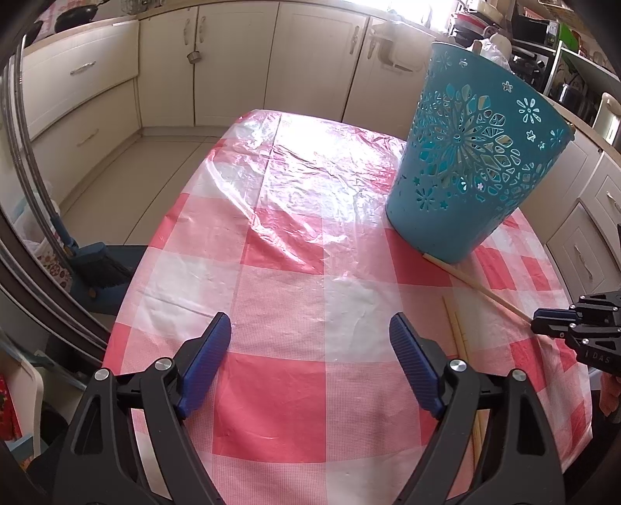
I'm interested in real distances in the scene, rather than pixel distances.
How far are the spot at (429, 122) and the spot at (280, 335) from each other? 16.9cm
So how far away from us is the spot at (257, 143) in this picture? 24.8cm
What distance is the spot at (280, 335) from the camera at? 12.4cm
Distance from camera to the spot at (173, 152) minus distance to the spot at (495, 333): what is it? 82.4cm
